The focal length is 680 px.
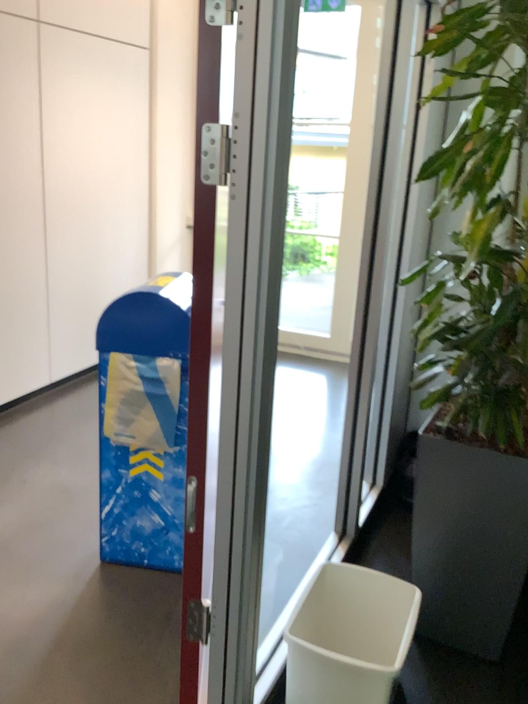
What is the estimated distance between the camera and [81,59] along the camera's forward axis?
3.99m

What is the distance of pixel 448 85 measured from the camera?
2.04m

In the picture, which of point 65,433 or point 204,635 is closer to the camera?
point 204,635

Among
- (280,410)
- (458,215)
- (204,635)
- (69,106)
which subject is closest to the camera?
(204,635)

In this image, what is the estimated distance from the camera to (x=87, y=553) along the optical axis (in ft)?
8.70

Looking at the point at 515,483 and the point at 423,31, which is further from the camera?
the point at 423,31

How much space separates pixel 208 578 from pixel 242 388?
0.51m

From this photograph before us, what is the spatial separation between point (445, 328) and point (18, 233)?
261cm

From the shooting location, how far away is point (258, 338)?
1443 millimetres

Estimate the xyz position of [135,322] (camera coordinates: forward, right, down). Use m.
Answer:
(2.32, -0.44, -0.10)

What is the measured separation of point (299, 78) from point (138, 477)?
9.20 ft

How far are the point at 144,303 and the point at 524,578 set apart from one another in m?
1.79

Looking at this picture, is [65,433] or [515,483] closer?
[515,483]

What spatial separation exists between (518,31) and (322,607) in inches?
70.2

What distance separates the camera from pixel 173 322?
232cm

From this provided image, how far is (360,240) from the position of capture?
2.43m

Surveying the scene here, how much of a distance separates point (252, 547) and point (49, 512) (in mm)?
1555

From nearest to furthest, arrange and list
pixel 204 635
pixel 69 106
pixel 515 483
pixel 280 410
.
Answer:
pixel 204 635 → pixel 515 483 → pixel 280 410 → pixel 69 106

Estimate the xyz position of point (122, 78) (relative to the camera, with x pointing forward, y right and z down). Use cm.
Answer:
(440, -92, -178)

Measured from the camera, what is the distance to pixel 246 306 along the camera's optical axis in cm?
142

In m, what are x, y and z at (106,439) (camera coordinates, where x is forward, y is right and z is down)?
(2.46, -0.57, 0.32)

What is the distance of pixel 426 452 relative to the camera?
6.98 feet

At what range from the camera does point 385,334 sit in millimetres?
2531
